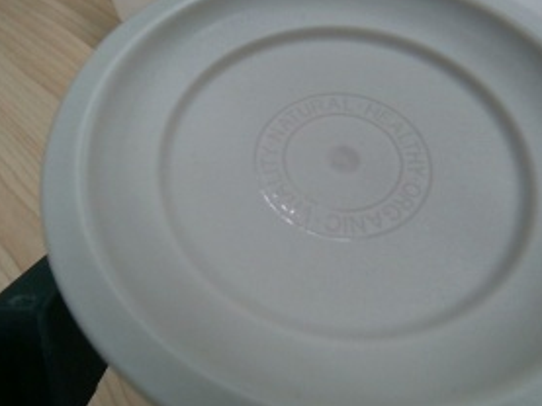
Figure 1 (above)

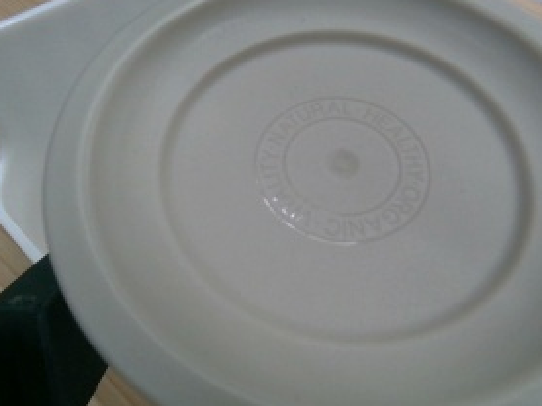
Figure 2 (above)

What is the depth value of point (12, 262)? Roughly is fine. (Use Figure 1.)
It's roughly 18 centimeters from the lens.
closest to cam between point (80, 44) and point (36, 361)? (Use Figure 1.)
Point (36, 361) is nearer.
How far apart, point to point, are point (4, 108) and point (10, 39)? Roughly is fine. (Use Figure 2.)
Somewhere around 2 centimeters.
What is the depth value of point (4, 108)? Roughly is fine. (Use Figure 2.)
The depth is 14 centimeters.
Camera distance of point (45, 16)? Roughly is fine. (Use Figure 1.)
It's about 27 centimeters away.
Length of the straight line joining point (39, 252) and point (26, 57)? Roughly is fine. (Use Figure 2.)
Close to 6 centimeters.
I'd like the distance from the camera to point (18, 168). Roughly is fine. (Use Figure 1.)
Maybe 20 centimeters.
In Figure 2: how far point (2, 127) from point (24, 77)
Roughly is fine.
Roughly 2 centimeters.
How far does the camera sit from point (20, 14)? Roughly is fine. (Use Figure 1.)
It's roughly 27 centimeters from the lens.
